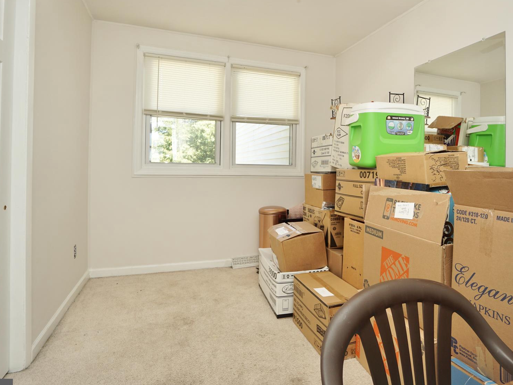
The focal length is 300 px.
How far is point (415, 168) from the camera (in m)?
1.49
